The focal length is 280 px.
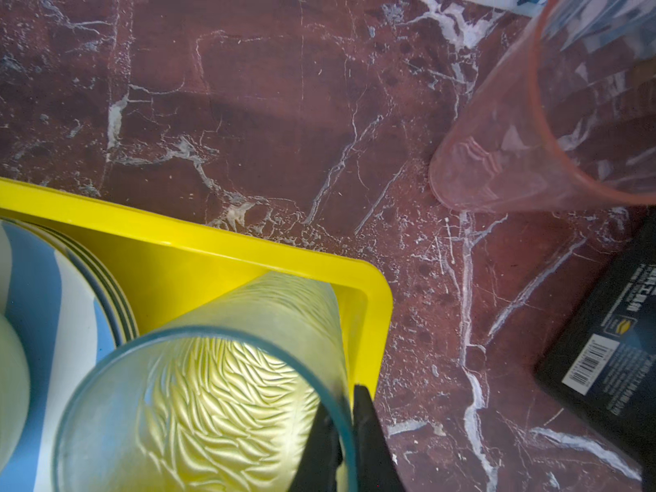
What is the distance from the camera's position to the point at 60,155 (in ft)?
0.778

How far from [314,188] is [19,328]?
213 mm

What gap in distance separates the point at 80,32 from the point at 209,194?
163 millimetres

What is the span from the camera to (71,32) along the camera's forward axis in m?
0.236

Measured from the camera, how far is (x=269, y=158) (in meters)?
0.232

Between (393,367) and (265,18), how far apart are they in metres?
0.293

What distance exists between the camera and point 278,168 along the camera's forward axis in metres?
0.232

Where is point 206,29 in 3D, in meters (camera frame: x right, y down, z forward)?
(-0.100, -0.168, 0.233)

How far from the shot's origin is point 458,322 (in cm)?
22.9

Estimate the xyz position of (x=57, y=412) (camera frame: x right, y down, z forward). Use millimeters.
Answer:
(-174, 101, 191)

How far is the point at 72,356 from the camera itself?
0.620ft

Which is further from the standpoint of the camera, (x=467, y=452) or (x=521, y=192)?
(x=467, y=452)

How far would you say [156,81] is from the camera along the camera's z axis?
0.234 metres

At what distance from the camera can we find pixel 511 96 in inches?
3.86

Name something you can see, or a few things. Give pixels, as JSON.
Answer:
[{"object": "clear tumbler", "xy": [221, 405]}]

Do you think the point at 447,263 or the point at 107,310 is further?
the point at 447,263

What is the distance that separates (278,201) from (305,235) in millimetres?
35
